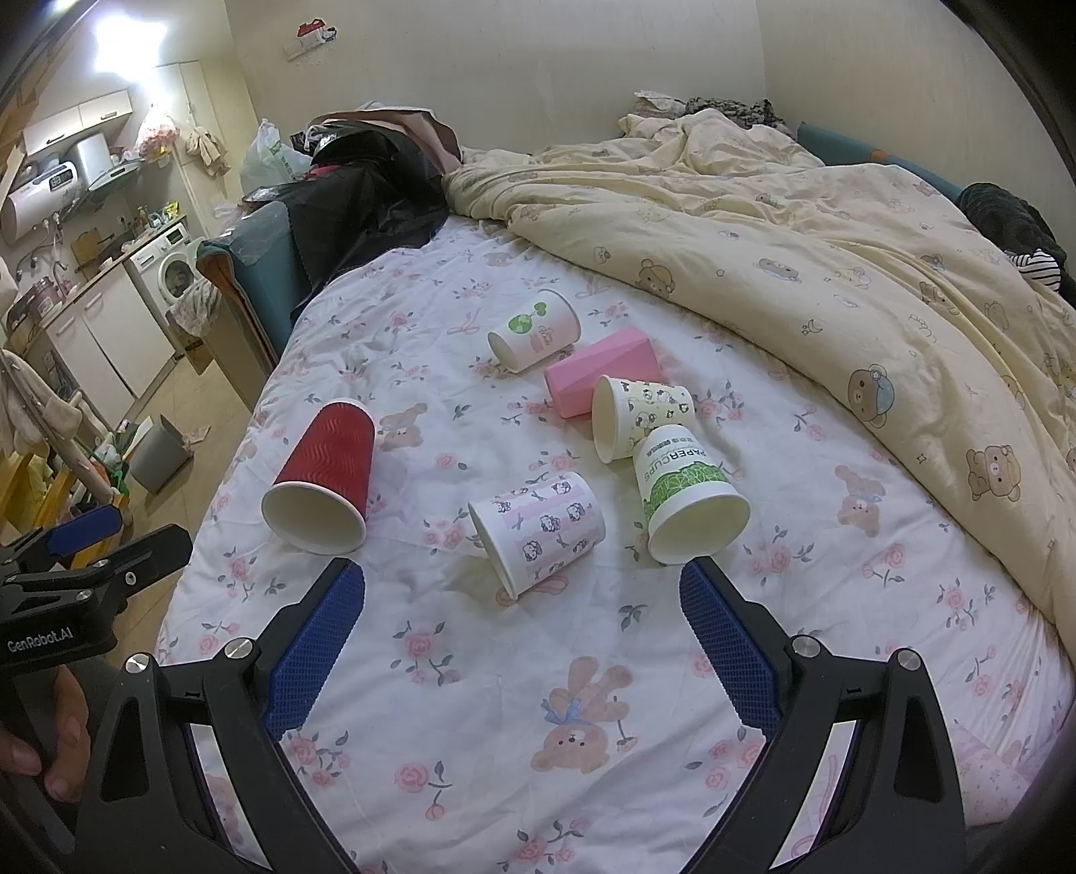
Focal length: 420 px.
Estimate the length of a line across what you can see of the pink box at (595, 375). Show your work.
Physical size ≈ 9.9 cm
Endpoints: (551, 396), (653, 349)
Apparent size = √((653 − 551)² + (396 − 349)²) = 112 px
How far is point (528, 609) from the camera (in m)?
0.259
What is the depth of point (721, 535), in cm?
25.3
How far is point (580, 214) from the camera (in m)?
0.537
